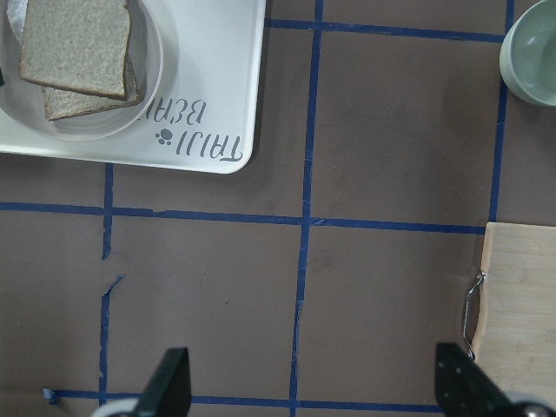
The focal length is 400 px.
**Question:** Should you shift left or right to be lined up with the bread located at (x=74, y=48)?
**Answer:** The side of the gripper that the bread located at (x=74, y=48) is on is the left.

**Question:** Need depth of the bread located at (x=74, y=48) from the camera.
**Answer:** The bread located at (x=74, y=48) lies at roughly 0.440 metres from the camera.

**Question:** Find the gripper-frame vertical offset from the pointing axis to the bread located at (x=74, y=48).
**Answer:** In the gripper frame, the vertical correction needed to align with the bread located at (x=74, y=48) is 0.201 metres up.

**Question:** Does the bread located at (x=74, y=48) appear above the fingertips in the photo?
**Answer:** Yes.

